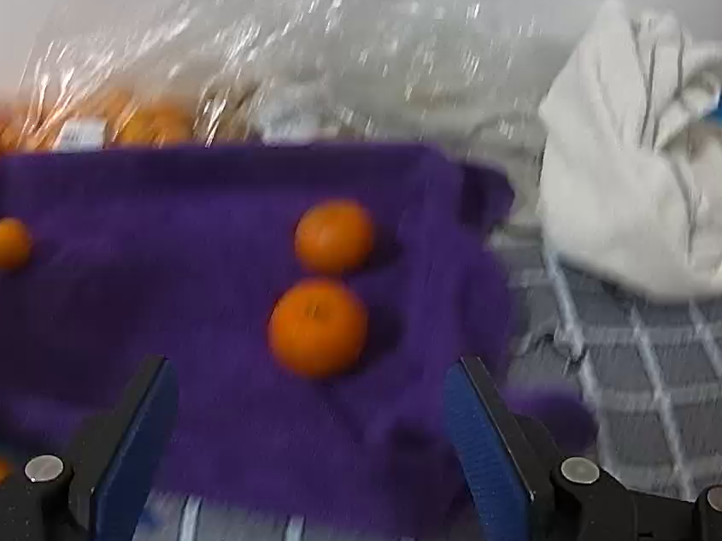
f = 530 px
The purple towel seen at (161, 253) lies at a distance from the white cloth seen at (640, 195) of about 10.5 inches.
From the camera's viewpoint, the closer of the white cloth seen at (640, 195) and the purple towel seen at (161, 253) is the white cloth.
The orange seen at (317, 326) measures 1.7 inches across.
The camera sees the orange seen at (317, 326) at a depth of 8.5 inches.
